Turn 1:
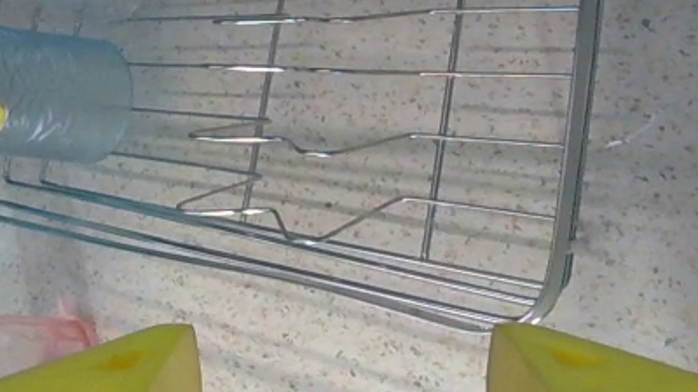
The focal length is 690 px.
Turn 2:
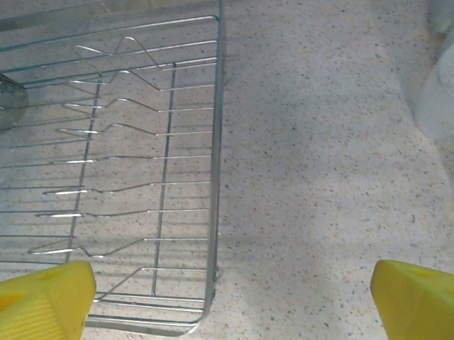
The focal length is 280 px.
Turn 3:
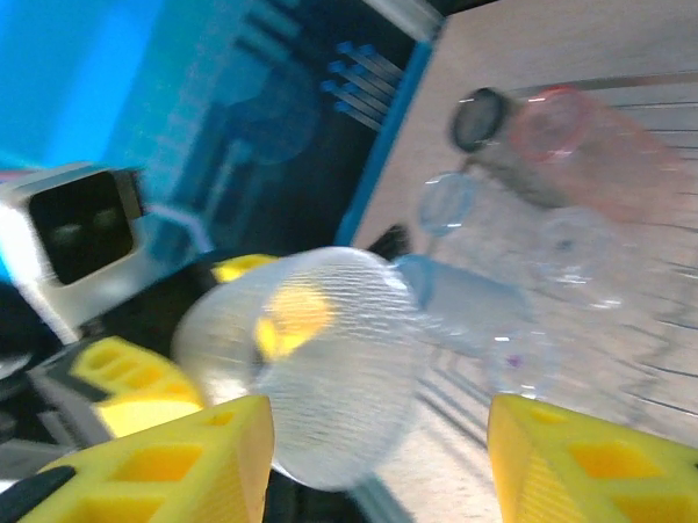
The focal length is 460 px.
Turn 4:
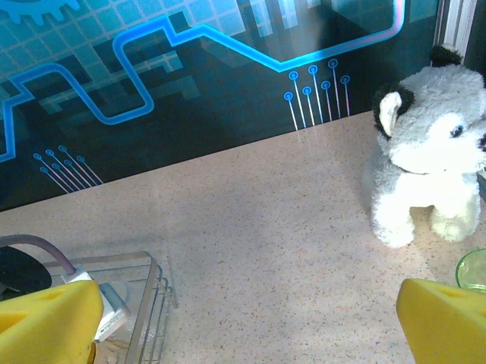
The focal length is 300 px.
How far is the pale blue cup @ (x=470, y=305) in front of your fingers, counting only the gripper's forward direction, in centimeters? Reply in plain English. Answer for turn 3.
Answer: The axial distance from the jaws to the pale blue cup @ (x=470, y=305) is 27.2 cm.
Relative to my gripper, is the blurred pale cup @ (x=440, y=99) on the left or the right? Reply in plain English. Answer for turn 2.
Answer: In the photo, the blurred pale cup @ (x=440, y=99) is found to the right of the gripper.
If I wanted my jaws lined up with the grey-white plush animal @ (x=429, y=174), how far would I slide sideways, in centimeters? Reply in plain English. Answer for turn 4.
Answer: Relative to the jaws, the side-to-side position of the grey-white plush animal @ (x=429, y=174) is 20.6 cm to the right.
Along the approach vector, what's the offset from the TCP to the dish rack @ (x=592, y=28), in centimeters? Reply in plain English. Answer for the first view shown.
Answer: Measured along the approach axis, the fingertips are short of the dish rack @ (x=592, y=28) by 12.2 cm.
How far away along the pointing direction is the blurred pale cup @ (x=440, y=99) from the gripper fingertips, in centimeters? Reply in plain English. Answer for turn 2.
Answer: The fingertips would come level with the blurred pale cup @ (x=440, y=99) after a forward move of 16.5 cm.
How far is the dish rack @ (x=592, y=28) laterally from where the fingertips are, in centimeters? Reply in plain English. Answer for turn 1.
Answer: The lateral shift required before the jaws line up with the dish rack @ (x=592, y=28) is 7.5 cm to the right.
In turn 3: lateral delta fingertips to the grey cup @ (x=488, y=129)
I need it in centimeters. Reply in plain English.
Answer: The lateral shift required before the jaws line up with the grey cup @ (x=488, y=129) is 9.4 cm to the right.
